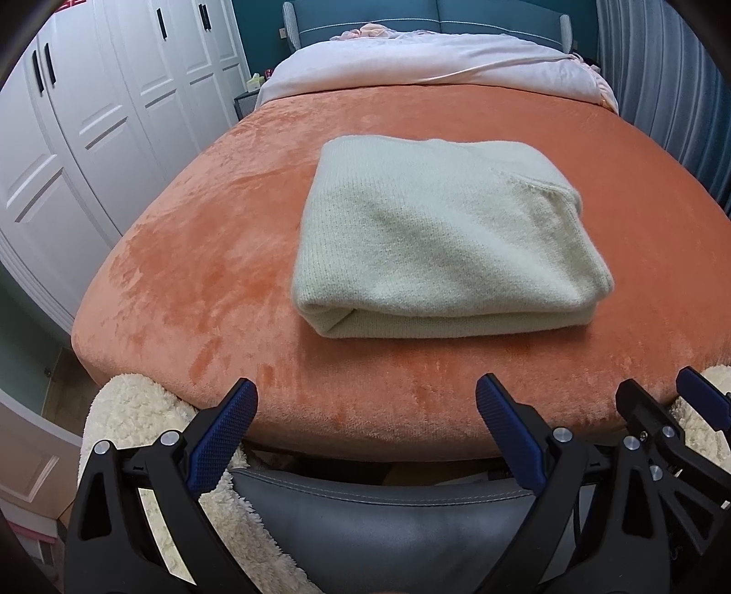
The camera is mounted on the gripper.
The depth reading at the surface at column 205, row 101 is 114 cm.
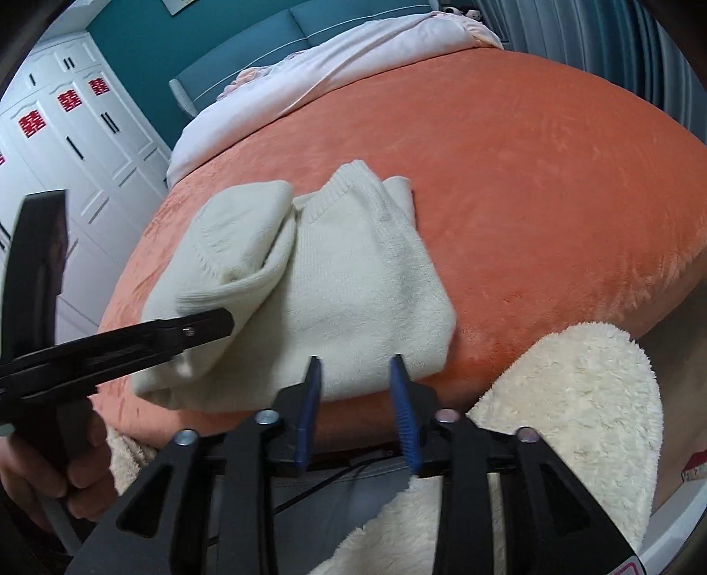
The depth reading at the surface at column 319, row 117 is 66 cm.
